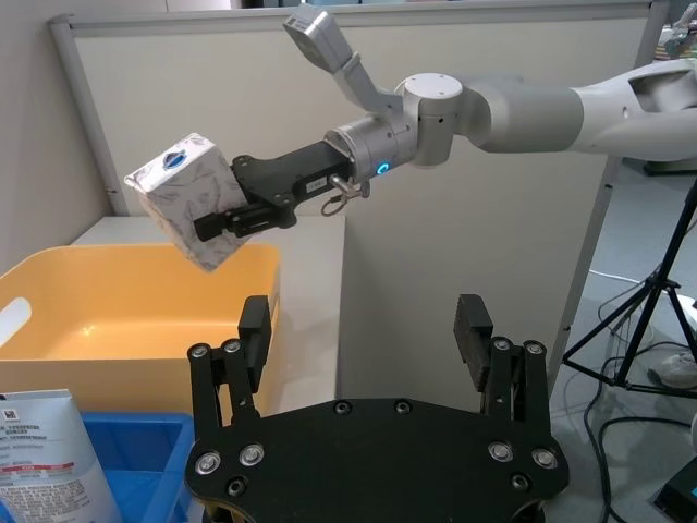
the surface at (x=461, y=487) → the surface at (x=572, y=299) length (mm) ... 944
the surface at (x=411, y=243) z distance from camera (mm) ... 847
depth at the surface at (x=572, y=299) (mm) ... 925
